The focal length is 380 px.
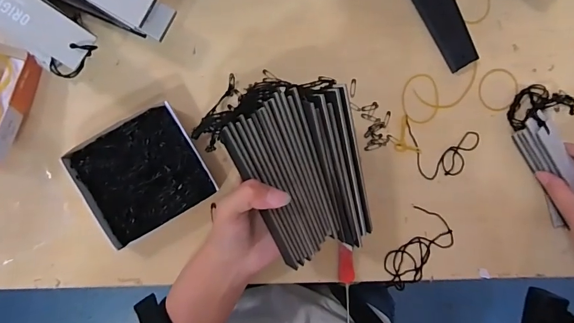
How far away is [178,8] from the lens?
369 mm

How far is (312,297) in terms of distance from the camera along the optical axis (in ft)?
1.624

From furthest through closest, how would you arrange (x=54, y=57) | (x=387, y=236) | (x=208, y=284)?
(x=387, y=236)
(x=208, y=284)
(x=54, y=57)

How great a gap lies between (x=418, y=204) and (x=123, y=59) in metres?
0.331

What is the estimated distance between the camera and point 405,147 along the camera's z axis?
39.7cm

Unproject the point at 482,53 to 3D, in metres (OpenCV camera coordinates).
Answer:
(0.214, -0.118, 0.413)

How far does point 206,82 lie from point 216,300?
0.205 meters

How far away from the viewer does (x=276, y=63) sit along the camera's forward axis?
382 millimetres

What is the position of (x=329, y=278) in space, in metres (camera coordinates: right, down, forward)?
(0.043, 0.119, 0.382)

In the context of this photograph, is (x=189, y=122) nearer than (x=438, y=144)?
Yes

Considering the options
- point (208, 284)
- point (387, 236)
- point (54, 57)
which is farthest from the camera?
point (387, 236)

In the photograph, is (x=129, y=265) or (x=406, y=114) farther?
(x=406, y=114)

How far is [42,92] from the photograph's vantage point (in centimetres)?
34.9

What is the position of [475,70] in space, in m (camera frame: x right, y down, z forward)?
(0.206, -0.099, 0.412)

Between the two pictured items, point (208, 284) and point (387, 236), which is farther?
point (387, 236)

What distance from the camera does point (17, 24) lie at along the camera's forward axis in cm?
28.3

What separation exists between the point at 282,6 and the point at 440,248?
30.2cm

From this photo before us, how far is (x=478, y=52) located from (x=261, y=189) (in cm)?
29.6

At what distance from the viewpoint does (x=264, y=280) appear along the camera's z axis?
1.223ft

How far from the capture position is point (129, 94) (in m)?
0.360

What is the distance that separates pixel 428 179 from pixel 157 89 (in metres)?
0.293

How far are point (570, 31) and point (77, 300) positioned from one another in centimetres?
118.5

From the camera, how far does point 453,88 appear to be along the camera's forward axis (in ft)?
1.339
